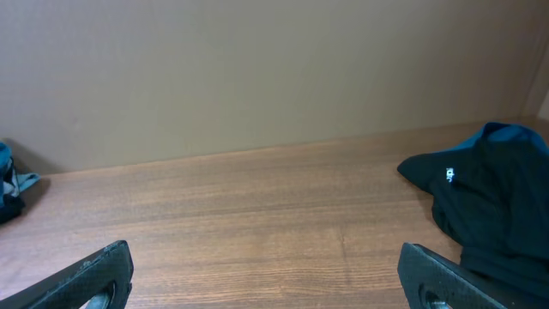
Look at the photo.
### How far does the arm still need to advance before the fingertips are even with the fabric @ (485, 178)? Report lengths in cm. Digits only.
23.9

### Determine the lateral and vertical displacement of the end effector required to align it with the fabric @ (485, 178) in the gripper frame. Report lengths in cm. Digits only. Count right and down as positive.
[27.3, 10.5]

